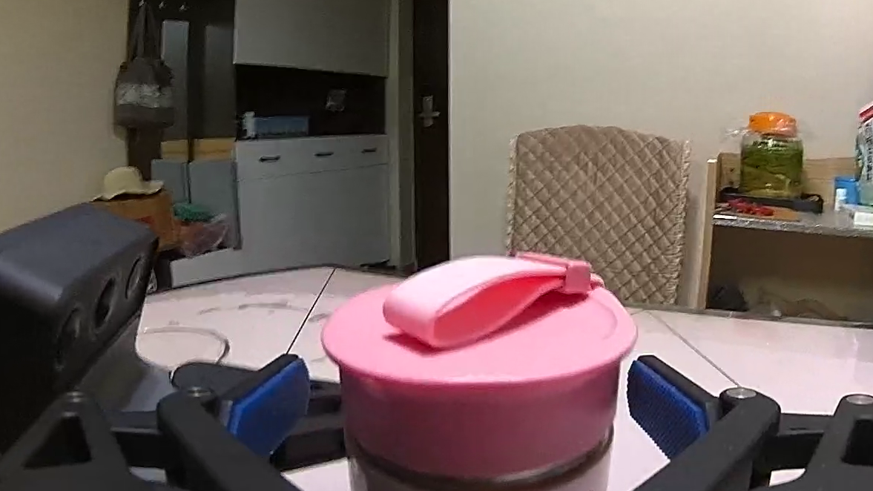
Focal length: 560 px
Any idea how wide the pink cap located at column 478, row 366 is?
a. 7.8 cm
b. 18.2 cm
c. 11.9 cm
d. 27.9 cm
a
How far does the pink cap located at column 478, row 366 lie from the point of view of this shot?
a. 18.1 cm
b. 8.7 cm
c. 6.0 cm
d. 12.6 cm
d
